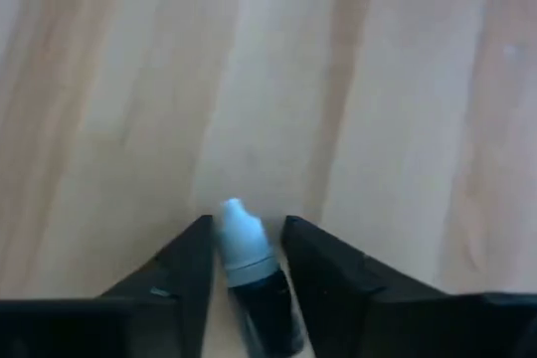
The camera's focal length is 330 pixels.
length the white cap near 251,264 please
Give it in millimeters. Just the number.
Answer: 23
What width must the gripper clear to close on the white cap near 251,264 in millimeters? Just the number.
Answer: 13
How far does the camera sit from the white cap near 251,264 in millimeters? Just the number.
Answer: 85
